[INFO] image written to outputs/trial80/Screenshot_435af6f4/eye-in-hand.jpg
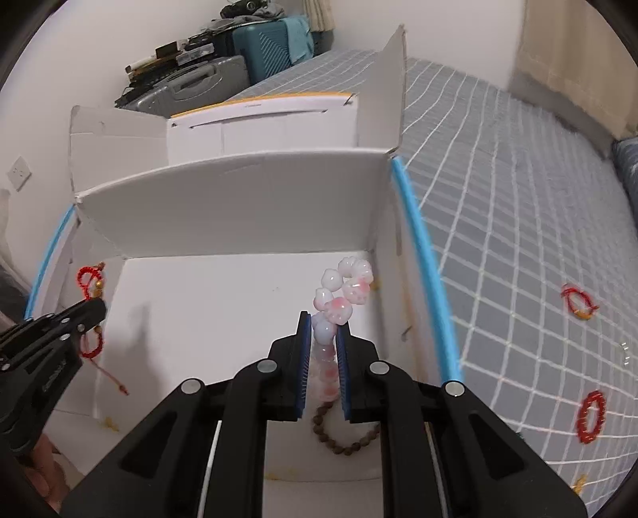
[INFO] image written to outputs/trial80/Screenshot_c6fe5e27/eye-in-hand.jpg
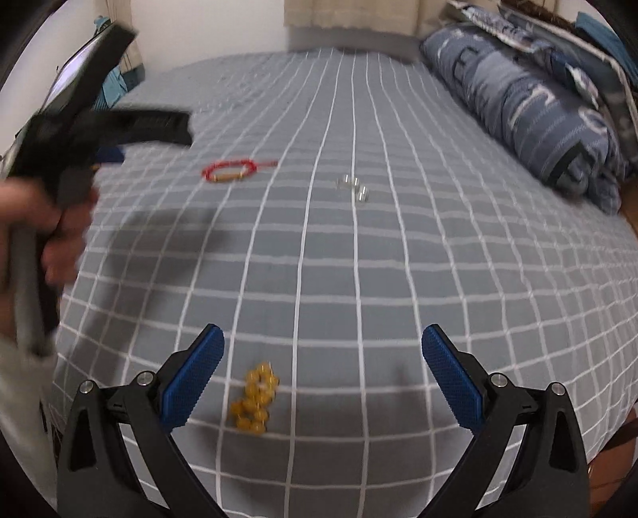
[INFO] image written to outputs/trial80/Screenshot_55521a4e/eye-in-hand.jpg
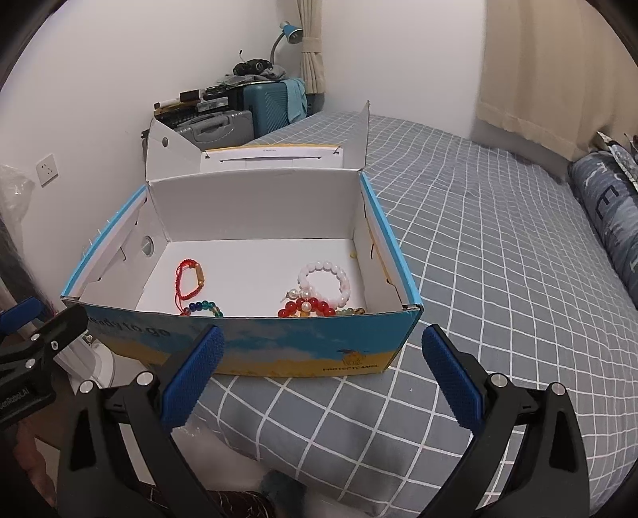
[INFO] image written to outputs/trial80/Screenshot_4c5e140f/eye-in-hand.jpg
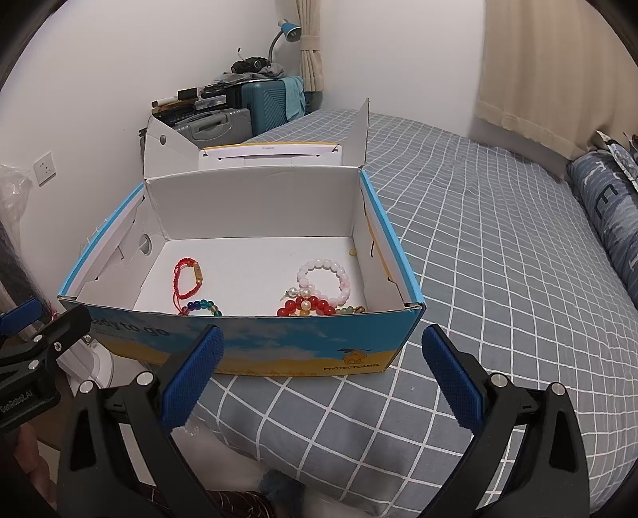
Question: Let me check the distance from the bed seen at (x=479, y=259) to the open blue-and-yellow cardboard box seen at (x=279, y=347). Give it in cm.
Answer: 36.5 cm

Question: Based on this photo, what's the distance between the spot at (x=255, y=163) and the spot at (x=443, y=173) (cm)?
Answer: 58.3 cm

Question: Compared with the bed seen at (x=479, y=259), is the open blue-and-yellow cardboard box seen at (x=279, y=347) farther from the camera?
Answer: No

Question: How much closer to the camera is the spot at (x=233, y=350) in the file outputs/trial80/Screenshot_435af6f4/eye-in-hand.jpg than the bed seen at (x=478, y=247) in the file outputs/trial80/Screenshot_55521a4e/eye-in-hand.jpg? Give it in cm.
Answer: 20.7 cm

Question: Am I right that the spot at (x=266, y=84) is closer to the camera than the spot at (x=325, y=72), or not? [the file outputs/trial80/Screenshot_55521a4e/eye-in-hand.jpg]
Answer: Yes

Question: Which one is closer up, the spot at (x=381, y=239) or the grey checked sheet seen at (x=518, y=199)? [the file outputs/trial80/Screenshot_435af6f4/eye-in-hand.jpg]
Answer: The spot at (x=381, y=239)

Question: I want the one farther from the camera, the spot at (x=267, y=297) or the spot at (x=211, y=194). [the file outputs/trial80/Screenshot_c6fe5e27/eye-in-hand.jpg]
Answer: The spot at (x=211, y=194)

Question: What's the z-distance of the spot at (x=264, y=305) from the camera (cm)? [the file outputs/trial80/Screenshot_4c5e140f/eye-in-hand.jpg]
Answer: 28.8 cm

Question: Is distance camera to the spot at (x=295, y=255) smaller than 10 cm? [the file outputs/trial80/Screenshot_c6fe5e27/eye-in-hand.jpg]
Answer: No

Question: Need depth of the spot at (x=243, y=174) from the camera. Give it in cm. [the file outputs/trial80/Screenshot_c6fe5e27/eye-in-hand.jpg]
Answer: 29.3 cm

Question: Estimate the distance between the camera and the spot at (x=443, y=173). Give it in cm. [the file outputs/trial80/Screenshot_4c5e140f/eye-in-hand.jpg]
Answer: 70.7 cm

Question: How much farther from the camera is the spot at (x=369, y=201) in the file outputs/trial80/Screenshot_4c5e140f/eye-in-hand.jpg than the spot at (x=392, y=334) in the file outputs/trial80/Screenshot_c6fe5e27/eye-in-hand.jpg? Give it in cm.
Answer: 9.1 cm

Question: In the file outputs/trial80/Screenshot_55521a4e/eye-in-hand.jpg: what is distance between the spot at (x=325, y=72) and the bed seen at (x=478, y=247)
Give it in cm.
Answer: 127.2 cm

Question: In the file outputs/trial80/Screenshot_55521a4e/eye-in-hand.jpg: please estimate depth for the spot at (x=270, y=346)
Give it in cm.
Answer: 17.6 cm

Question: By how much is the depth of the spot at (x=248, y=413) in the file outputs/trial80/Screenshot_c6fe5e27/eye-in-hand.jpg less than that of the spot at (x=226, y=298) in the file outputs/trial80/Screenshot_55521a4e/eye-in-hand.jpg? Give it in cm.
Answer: 15.8 cm

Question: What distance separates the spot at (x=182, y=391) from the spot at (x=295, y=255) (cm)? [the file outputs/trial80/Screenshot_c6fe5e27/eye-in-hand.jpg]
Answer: 16.6 cm

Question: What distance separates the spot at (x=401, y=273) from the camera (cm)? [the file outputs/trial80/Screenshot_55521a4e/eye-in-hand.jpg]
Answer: 18.6 cm

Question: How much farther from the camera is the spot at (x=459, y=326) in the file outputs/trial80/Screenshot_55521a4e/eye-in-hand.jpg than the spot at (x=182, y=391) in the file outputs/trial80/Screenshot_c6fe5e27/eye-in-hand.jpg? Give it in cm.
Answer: 20.8 cm

